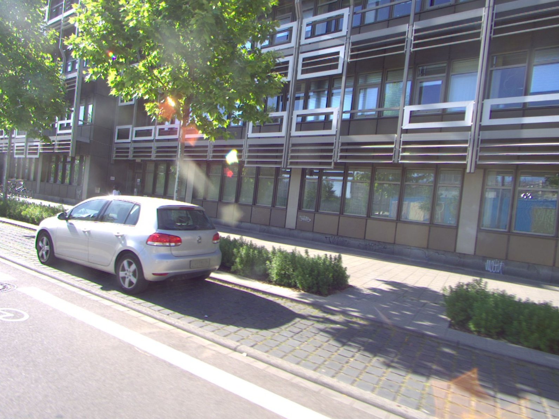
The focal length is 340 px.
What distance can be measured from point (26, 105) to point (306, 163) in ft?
38.8

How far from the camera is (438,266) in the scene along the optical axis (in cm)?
1229

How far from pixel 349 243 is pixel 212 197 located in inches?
350

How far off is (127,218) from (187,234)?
53.3 inches

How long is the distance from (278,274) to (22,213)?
36.1 feet

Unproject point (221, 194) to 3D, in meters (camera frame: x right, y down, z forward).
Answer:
(-3.32, -0.82, 19.62)

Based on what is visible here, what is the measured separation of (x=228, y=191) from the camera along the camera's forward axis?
64.8 feet

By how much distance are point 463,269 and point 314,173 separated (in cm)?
872

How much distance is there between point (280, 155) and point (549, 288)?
10.8 meters

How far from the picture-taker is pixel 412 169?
1395 cm

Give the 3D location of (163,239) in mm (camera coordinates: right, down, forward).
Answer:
(-1818, 454, 5363)

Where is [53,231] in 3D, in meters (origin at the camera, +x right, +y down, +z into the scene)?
(-4.29, 0.40, 6.45)

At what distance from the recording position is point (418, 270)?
1100 centimetres

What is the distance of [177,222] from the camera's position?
6.15 metres

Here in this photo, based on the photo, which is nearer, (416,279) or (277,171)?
(416,279)

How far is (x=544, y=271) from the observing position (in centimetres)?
1135

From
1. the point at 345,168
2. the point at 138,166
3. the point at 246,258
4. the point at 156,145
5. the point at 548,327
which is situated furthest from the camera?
the point at 138,166

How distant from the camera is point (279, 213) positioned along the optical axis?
17135mm

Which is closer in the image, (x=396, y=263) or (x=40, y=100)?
(x=396, y=263)

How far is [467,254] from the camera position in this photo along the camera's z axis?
1253 cm

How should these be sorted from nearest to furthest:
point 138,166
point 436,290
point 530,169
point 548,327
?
point 548,327 → point 436,290 → point 530,169 → point 138,166

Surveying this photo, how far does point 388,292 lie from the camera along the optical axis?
7.45 meters
